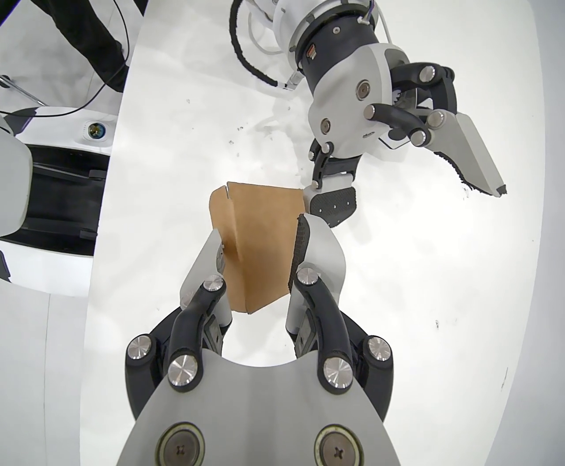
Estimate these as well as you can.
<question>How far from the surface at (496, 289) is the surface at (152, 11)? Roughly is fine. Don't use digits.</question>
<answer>sixty centimetres</answer>
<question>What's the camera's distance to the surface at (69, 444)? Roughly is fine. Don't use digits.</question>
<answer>ninety-six centimetres</answer>
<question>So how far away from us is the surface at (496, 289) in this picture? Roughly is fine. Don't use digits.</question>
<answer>twenty-six centimetres</answer>
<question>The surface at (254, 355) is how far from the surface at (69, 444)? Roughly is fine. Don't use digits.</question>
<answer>one hundred fifty centimetres</answer>
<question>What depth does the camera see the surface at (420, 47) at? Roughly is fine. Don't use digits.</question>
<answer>twenty-seven centimetres</answer>
